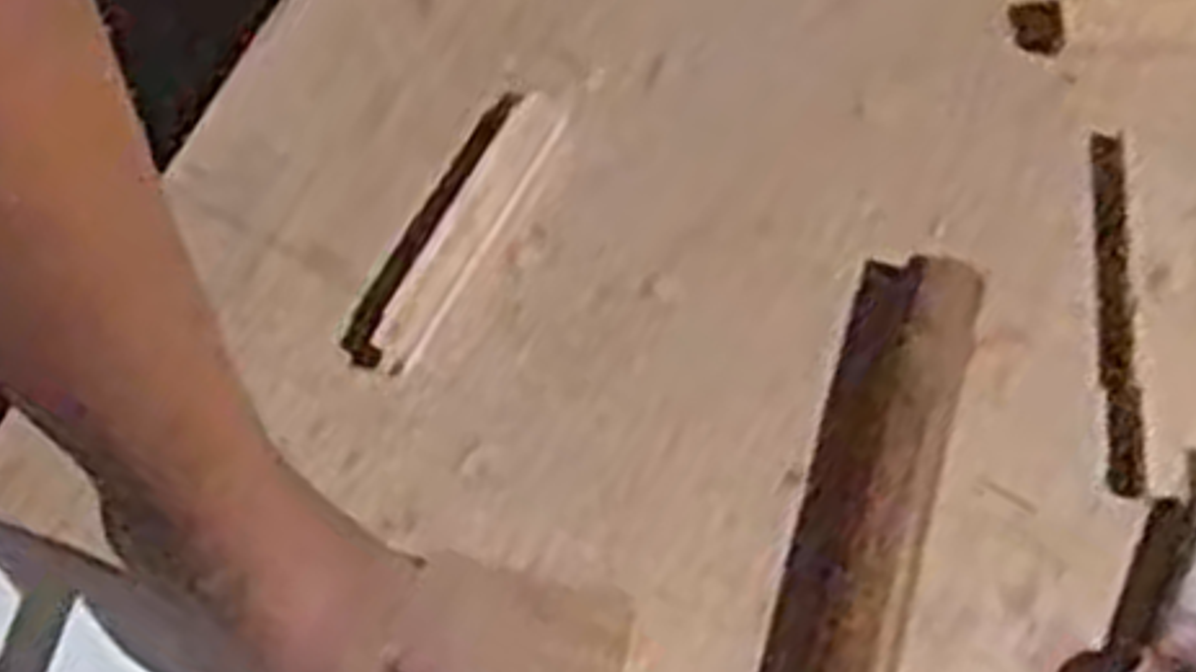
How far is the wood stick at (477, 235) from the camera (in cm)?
79.9
